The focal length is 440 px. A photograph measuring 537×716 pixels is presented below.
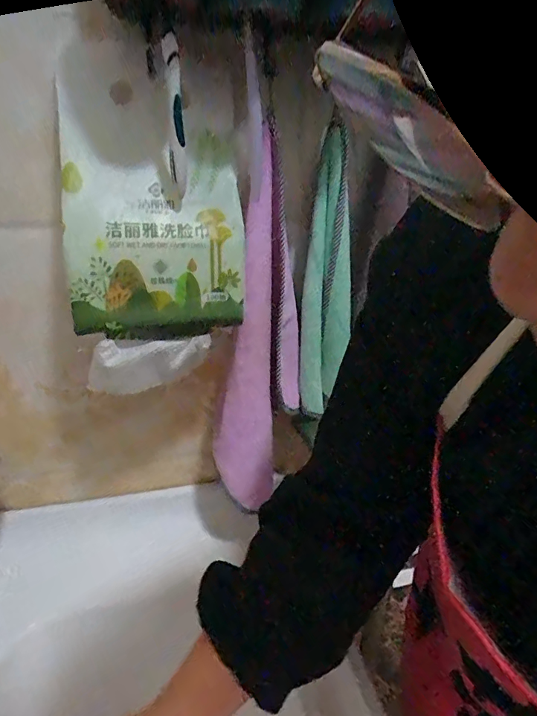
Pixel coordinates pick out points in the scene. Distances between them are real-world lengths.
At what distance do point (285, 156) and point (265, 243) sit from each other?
3.36 inches

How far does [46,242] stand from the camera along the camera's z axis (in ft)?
1.639

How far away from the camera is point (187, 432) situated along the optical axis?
570 millimetres

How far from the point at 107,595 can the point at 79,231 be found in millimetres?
415

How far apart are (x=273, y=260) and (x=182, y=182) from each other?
12.3cm

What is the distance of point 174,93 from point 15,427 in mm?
389

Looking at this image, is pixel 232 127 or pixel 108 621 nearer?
pixel 232 127

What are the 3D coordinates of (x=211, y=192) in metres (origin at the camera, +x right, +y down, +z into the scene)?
(-0.051, -0.149, 0.395)

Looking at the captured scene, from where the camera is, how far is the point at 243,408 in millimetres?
478

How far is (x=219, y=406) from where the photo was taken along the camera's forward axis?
1.778 feet

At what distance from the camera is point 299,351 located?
0.505 meters

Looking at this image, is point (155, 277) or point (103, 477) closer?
point (155, 277)

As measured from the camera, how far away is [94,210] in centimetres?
36.0

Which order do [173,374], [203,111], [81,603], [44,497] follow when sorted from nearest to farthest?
[203,111], [173,374], [81,603], [44,497]

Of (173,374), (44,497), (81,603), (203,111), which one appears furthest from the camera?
(44,497)

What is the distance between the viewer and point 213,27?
34.1 centimetres

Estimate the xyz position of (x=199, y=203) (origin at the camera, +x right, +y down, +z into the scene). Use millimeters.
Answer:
(-62, -139, 393)

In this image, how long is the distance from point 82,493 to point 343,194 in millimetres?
489

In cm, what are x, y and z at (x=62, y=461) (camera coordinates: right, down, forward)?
(-25.8, 13.0, 54.8)

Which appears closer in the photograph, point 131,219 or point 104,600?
point 131,219

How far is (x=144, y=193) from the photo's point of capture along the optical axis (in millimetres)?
381

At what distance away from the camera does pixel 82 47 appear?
0.332 metres

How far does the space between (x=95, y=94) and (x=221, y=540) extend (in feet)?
1.660
